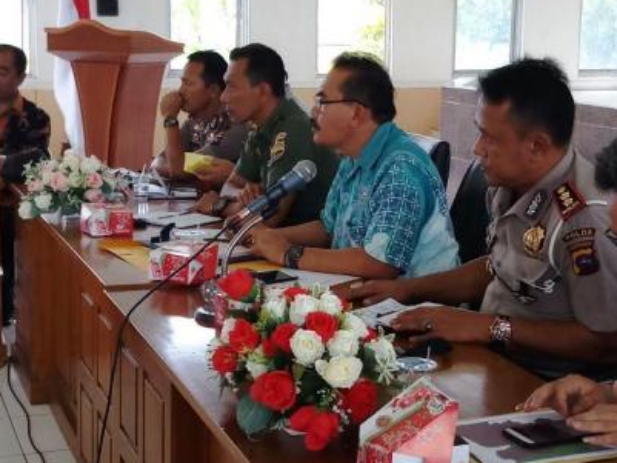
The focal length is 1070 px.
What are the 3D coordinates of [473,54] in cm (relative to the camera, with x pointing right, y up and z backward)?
(141, 152, -907)

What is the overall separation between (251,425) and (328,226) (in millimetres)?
1529

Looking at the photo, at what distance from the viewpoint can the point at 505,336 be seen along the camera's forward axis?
7.08ft

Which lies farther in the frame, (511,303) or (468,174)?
(468,174)

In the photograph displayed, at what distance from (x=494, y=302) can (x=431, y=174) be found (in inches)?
15.4

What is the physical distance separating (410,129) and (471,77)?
72 centimetres

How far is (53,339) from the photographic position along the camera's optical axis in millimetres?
3790

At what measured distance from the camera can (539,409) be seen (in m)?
1.70

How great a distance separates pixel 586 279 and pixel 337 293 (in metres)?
0.55

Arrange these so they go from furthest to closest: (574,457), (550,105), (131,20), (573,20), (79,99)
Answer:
(573,20)
(131,20)
(79,99)
(550,105)
(574,457)

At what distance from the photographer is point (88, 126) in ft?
14.7

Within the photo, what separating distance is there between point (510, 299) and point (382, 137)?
0.60 m

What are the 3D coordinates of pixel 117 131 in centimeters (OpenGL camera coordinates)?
(-80, 42, -454)

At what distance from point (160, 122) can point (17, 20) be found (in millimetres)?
1244

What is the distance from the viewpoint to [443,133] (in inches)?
311

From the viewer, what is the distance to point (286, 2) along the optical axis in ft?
27.2

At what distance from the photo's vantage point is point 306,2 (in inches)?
329

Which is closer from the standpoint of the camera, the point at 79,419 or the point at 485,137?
the point at 485,137

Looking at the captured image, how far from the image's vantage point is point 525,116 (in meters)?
2.24

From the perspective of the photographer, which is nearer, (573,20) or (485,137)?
(485,137)

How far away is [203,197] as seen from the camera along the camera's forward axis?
11.9 ft

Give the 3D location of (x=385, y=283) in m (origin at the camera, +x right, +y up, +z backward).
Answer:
(0.17, -0.12, -2.43)

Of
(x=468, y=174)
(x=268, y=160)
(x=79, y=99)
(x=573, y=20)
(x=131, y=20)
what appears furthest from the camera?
(x=573, y=20)
